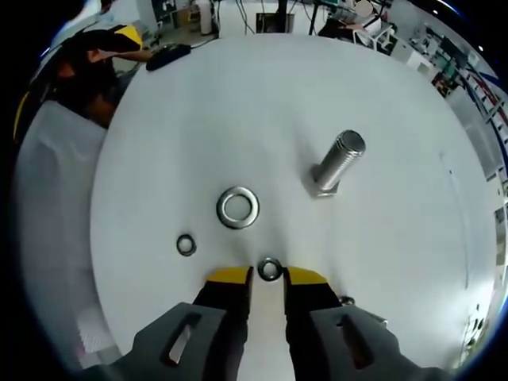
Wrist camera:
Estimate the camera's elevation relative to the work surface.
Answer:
~0.134 meters
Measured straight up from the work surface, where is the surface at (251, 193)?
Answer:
~0.000 meters
